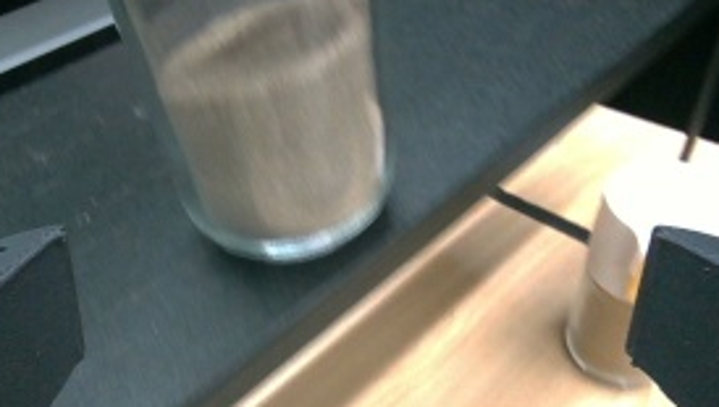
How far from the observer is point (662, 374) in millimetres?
87

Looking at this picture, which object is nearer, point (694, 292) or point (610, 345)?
point (694, 292)

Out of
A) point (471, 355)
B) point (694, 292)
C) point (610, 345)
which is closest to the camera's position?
point (694, 292)

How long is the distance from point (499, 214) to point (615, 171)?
0.347 feet

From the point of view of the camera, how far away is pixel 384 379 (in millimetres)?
337

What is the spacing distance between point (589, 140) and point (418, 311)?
9.40 inches

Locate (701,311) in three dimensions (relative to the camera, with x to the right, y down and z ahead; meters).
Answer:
(0.046, 0.015, 0.080)

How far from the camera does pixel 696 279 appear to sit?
0.081 metres

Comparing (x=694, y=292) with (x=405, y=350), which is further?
(x=405, y=350)

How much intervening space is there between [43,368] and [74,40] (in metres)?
1.892

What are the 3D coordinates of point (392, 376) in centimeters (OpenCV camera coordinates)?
(1.9, 10.4, 33.8)

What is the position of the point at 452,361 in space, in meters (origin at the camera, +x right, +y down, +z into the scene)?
(0.055, 0.095, 0.345)

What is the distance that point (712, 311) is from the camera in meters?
0.078

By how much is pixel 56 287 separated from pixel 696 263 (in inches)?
3.51

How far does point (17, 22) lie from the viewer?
156.7cm

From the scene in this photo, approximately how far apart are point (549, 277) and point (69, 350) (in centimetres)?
35.5

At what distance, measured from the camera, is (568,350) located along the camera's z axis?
344 millimetres

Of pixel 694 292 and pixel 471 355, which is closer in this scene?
pixel 694 292

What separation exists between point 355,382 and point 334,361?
2.0 centimetres

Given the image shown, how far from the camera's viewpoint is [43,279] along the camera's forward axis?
0.245 ft

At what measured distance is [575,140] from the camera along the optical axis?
509 millimetres

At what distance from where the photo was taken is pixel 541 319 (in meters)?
0.365

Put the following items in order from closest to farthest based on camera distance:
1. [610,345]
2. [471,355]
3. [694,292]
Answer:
[694,292] → [610,345] → [471,355]
